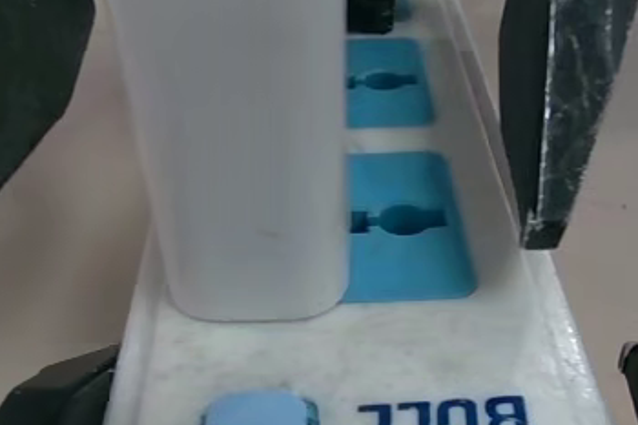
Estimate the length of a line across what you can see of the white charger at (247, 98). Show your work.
Real span: about 2.1 cm
Edge pixels: (129, 99), (344, 98)
Apparent span = sqrt((344 - 129)^2 + (99 - 98)^2) = 215 px
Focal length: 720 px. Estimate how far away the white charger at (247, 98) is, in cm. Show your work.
Depth = focal length * real span / apparent span = 720 * 2.1 / 215 = 7.0 cm
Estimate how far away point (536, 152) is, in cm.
7.7
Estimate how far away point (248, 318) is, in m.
0.087
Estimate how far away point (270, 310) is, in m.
0.086
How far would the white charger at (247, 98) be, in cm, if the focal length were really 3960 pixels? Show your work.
Depth = focal length * real span / apparent span = 3960 * 2.1 / 215 = 38.7 cm
